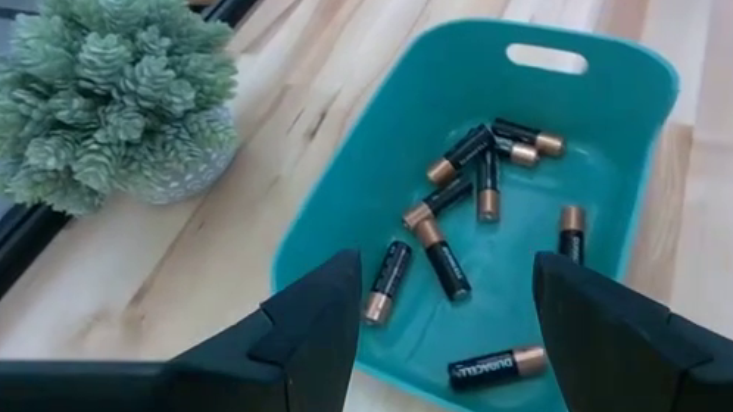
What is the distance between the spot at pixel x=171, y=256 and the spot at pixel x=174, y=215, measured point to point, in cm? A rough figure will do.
3
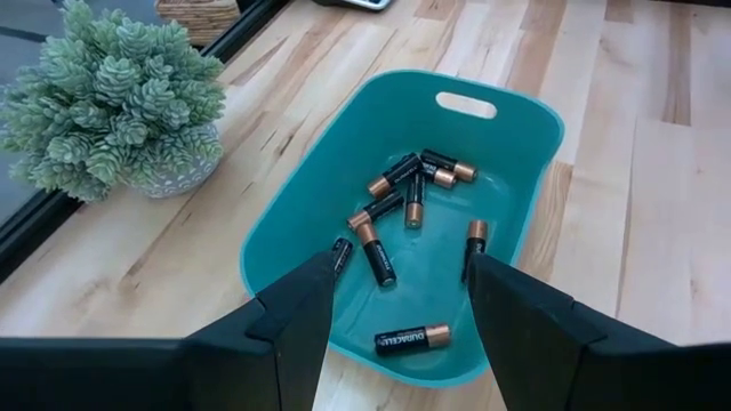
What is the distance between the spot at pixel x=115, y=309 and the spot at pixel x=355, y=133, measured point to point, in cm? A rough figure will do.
23
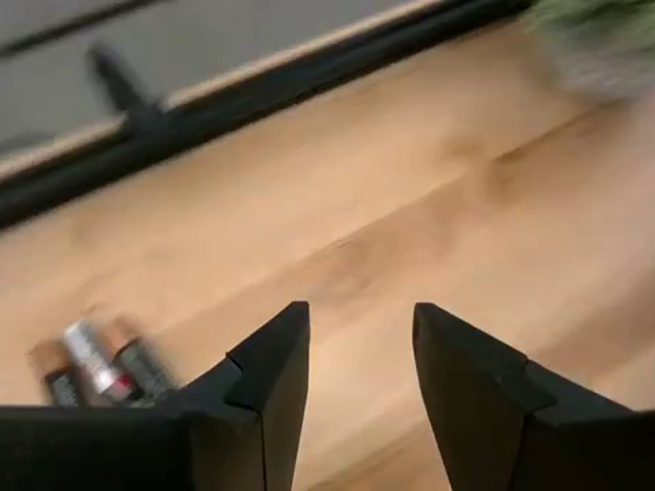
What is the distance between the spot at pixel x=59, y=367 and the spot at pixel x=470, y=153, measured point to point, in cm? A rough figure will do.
25
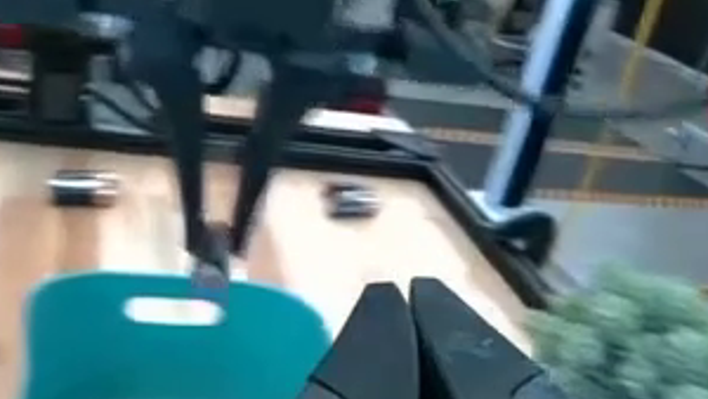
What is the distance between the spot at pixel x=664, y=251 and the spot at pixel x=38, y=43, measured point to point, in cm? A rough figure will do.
280
